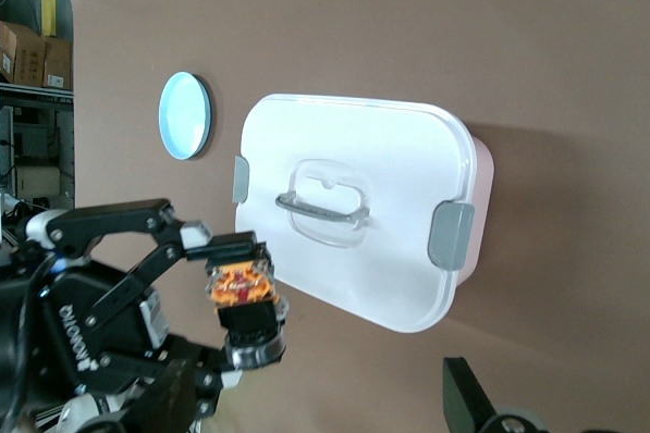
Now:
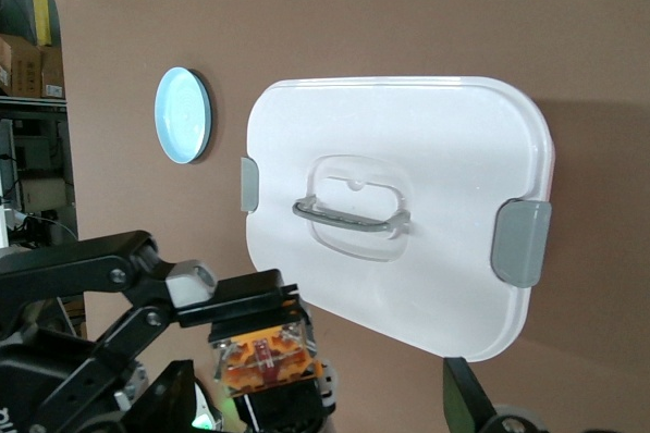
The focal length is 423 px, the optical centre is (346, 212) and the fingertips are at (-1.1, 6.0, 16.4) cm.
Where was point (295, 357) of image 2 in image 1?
[260, 285]
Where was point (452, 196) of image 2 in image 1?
[401, 197]
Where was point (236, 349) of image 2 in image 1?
[222, 276]
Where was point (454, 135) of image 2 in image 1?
[405, 148]
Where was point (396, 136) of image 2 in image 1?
[362, 146]
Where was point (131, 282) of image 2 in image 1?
[158, 228]
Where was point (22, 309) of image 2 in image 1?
[89, 240]
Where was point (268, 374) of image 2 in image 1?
[241, 295]
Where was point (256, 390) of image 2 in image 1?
[233, 305]
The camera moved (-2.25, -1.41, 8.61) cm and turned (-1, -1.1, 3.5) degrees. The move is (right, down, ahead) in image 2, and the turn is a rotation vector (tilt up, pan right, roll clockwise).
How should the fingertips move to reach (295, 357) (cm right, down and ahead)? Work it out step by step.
In image 1: (260, 285)
Lens distortion: small
Without the rotation = (260, 285) rotated by (1, 1.1, -3.5) degrees = (273, 282)
Parallax in y = 282 - 357 = -75 px
Pixels from centre = 282 - 212 = 70 px
Depth = (focal length × move down - pixels from centre × move ahead) / parallax = (423 × (-1.41) - 70 × 8.61) / (-75) = (-596.43 - 602.7) / (-75) = -1199.13 / (-75) = 16.0 cm
Right of the camera = (x - centre x) × depth / focal length = (295 - 346) × 16.0 / 423 = -1.9 cm
Down from the camera = (y - centre y) × depth / focal length = (357 - 212) × 16.0 / 423 = 5.5 cm
Offset = (right, down, depth) - fingertips = (-1.9, 5.5, 16.0) - (-1.1, 6.0, 16.4) = (-0.8, -0.5, -0.4) cm
Between the fingers? yes
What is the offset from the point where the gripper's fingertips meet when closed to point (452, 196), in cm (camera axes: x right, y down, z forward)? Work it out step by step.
In image 1: (401, 197)
Lens distortion: small
Without the rotation = (401, 197) rotated by (1, 1.1, -3.5) degrees = (408, 186)
Parallax in x = 408 - 452 = -44 px
Pixels from centre = 408 - 346 = 62 px
Depth = (focal length × move right - pixels from centre × move ahead) / parallax = (423 × (-2.25) - 62 × 8.61) / (-44) = (-951.75 - 533.82) / (-44) = -1485.57 / (-44) = 33.8 cm
Right of the camera = (x - centre x) × depth / focal length = (452 - 346) × 33.8 / 423 = 8.5 cm
Down from the camera = (y - centre y) × depth / focal length = (196 - 212) × 33.8 / 423 = -1.3 cm
Offset = (right, down, depth) - fingertips = (8.5, -1.3, 33.8) - (-1.1, 6.0, 16.4) = (9.6, -7.3, 17.4) cm
Between the fingers? no
